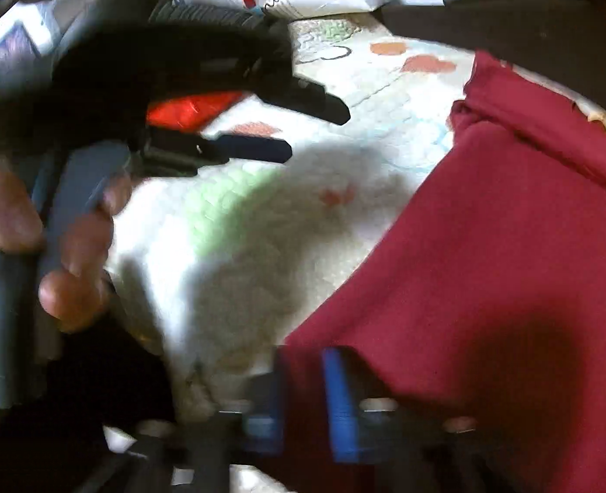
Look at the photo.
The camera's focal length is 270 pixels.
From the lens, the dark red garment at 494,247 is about 11.8cm away.
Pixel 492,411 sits 7.7cm from the camera.
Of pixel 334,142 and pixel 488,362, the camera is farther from pixel 334,142.
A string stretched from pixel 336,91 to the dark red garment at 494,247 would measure 28.7cm.
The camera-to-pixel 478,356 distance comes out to 9.3cm.
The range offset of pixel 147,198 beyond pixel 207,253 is 9.7cm.
